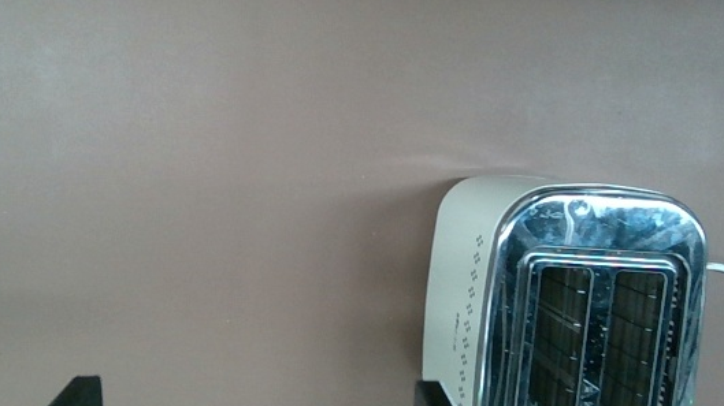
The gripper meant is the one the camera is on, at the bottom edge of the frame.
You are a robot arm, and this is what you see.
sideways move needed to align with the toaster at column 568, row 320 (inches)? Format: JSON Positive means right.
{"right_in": 8.3}
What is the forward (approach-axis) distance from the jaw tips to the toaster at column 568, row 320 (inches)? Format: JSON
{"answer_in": 8.3}
